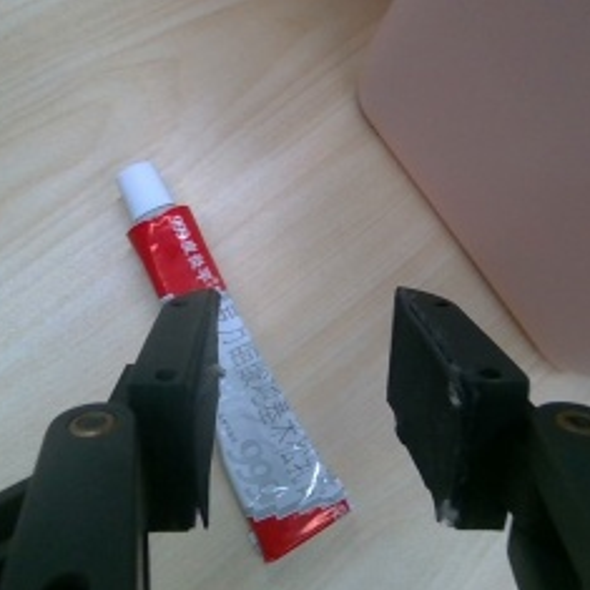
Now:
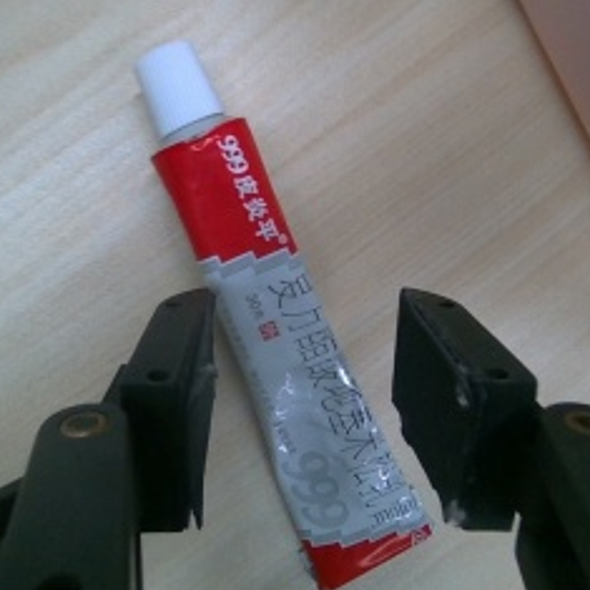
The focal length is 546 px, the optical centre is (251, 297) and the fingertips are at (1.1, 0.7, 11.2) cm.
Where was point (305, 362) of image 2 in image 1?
[236, 367]
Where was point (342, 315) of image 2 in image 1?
[268, 342]
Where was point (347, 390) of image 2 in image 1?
[269, 387]
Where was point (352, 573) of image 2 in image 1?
[290, 544]
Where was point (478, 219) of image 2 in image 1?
[365, 272]
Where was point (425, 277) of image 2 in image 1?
[331, 314]
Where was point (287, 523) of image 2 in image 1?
[234, 503]
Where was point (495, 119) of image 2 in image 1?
[370, 204]
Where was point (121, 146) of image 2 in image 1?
[108, 232]
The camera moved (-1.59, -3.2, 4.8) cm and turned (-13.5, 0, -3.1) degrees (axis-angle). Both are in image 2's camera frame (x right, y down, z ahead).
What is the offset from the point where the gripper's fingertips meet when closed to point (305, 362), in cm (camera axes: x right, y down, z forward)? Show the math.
In image 1: (236, 367)
Lens distortion: small
With the camera's turn undone = (236, 367) rotated by (13.5, 0, 3.1) degrees = (236, 237)
Shift in y = 237 - 362 = -125 px
Pixels from centre = 237 - 297 = -60 px
Depth = (focal length * move down - pixels from centre * move ahead) / shift = (546 * (-3.2) - (-60) * 4.8) / (-125) = (-1747.2 - (-288)) / (-125) = -1459.2 / (-125) = 11.7 cm
Right of the camera = (x - centre x) * depth / focal length = (305 - 251) * 11.7 / 546 = 1.2 cm
Down from the camera = (y - centre y) * depth / focal length = (362 - 297) * 11.7 / 546 = 1.4 cm
Offset = (right, down, depth) - fingertips = (1.2, 1.4, 11.7) - (1.1, 0.7, 11.2) = (0.1, 0.7, 0.5) cm
Between the fingers? yes
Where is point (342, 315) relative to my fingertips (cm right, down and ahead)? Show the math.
In image 1: (268, 342)
Lens distortion: small
With the camera's turn undone = (268, 342) rotated by (13.5, 0, 3.1) degrees = (269, 214)
Shift in y = 214 - 315 = -101 px
Pixels from centre = 214 - 297 = -83 px
Depth = (focal length * move down - pixels from centre * move ahead) / shift = (546 * (-3.2) - (-83) * 4.8) / (-101) = (-1747.2 - (-398.4)) / (-101) = -1348.8 / (-101) = 13.4 cm
Right of the camera = (x - centre x) * depth / focal length = (342 - 251) * 13.4 / 546 = 2.2 cm
Down from the camera = (y - centre y) * depth / focal length = (315 - 297) * 13.4 / 546 = 0.4 cm
Offset = (right, down, depth) - fingertips = (2.2, 0.4, 13.4) - (1.1, 0.7, 11.2) = (1.1, -0.3, 2.2) cm
Between the fingers? no
